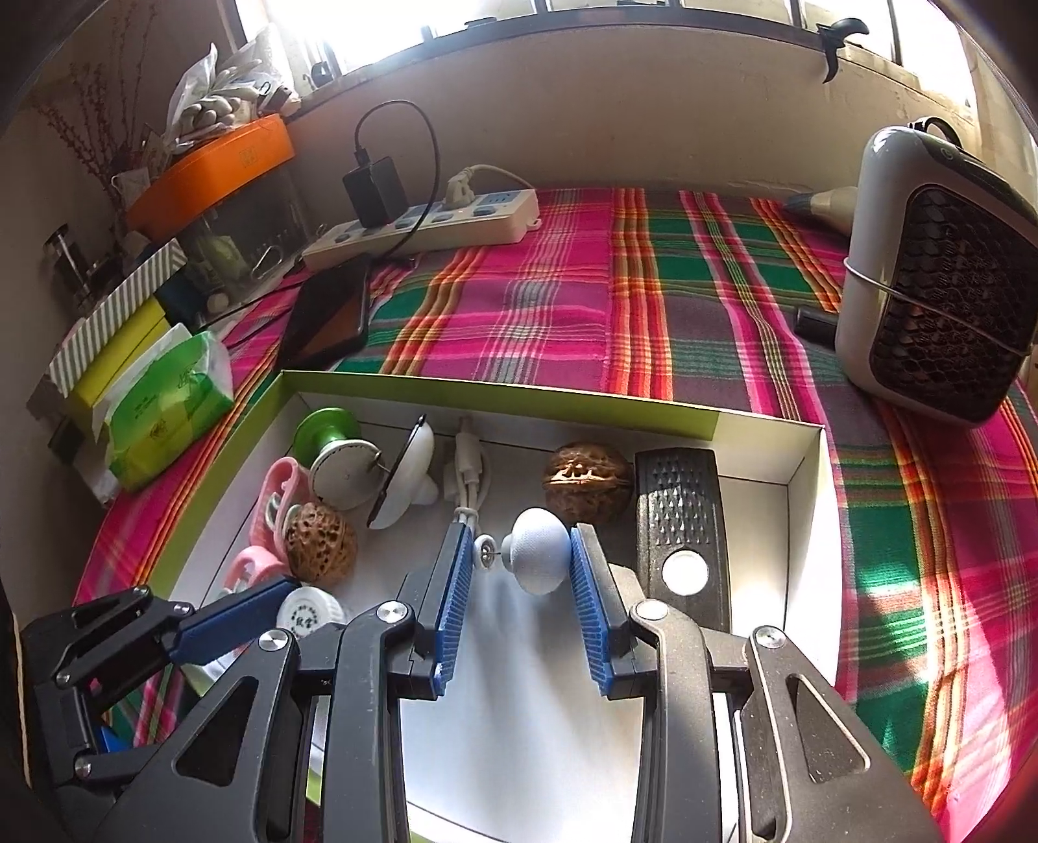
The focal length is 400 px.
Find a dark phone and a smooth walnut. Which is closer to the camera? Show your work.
Dark phone: at (328, 315), depth ≈ 26.8 cm
Smooth walnut: at (588, 484), depth ≈ 12.0 cm
Depths: 12.0 < 26.8
Answer: smooth walnut
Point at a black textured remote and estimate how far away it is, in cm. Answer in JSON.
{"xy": [682, 513], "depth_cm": 10.9}
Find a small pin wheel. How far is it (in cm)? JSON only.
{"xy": [539, 550], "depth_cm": 10.7}
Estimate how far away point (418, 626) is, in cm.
7.6
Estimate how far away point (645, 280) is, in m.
0.232
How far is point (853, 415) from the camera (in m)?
0.138
